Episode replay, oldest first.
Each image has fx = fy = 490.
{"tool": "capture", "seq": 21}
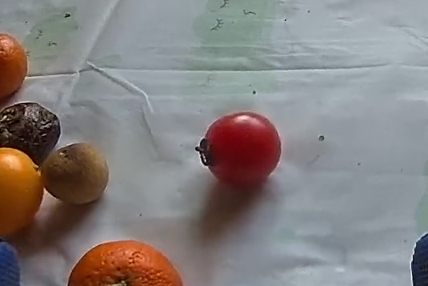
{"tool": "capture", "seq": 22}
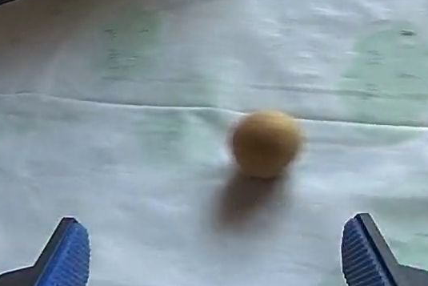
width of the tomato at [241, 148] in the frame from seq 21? About 1.1 inches
